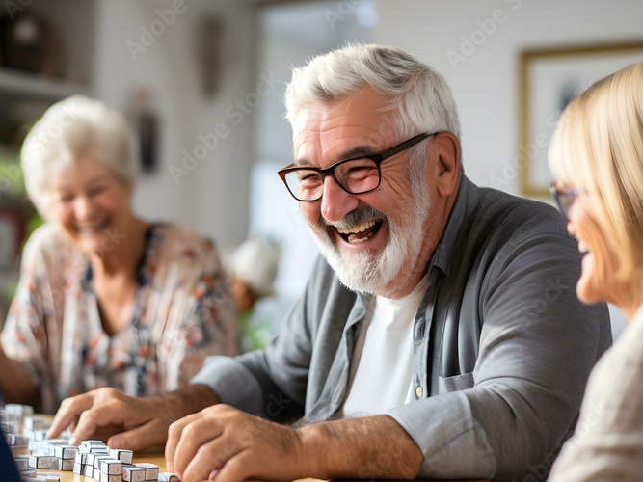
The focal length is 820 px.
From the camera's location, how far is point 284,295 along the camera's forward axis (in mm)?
5198

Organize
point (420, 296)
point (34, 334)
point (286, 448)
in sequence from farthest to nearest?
point (34, 334) → point (420, 296) → point (286, 448)

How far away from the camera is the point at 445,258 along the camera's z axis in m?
1.57

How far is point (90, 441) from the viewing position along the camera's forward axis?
1.37m

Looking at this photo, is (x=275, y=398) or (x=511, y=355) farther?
(x=275, y=398)

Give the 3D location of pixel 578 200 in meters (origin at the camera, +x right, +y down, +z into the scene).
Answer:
(0.28, -0.04, 0.92)

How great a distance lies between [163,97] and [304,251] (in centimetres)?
130

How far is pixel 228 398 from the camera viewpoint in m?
1.75

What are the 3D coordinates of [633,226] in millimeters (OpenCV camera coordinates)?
(319, -15, 858)

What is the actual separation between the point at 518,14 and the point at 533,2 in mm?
85

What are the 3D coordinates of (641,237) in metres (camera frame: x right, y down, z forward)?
(0.33, 0.00, 0.86)

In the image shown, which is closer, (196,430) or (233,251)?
(196,430)

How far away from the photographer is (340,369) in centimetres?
170

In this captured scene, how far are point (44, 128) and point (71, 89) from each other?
6.27 feet

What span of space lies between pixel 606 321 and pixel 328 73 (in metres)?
0.68

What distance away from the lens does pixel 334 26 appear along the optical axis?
208 inches

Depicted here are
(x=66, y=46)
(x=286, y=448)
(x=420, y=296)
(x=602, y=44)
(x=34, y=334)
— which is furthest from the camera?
(x=66, y=46)

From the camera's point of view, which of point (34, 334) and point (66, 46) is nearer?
point (34, 334)

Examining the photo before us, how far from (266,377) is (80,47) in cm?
317

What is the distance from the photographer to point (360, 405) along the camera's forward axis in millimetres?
1650

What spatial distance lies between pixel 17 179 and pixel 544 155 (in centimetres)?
248

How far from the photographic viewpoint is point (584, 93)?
93cm

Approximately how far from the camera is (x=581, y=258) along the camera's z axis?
1.44 m
